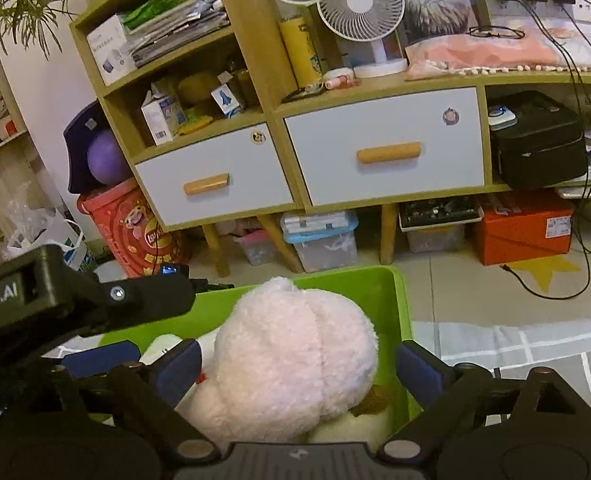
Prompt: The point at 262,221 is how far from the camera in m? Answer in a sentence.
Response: In camera coordinates, the point at 262,221 has a depth of 0.841 metres.

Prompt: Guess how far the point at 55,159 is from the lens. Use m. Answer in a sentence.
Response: The distance between the lens and the point at 55,159 is 1.225 metres.

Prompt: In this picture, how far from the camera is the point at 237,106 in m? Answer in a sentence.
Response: Looking through the camera, the point at 237,106 is about 0.731 metres away.

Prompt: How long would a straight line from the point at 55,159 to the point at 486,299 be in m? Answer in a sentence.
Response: From the point at 55,159 to the point at 486,299 it is 1.609 metres.

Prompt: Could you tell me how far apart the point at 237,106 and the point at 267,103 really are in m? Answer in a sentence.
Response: The 3D distance between the point at 237,106 and the point at 267,103 comes to 0.112 metres.

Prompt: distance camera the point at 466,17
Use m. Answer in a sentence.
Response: Along the camera's viewing axis, the point at 466,17 is 0.659 metres out.

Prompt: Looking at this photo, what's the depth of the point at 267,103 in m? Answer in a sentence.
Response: The depth at the point at 267,103 is 0.651 metres.

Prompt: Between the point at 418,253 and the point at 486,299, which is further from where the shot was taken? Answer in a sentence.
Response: In this photo, of the point at 486,299 and the point at 418,253, the more distant one is the point at 418,253.

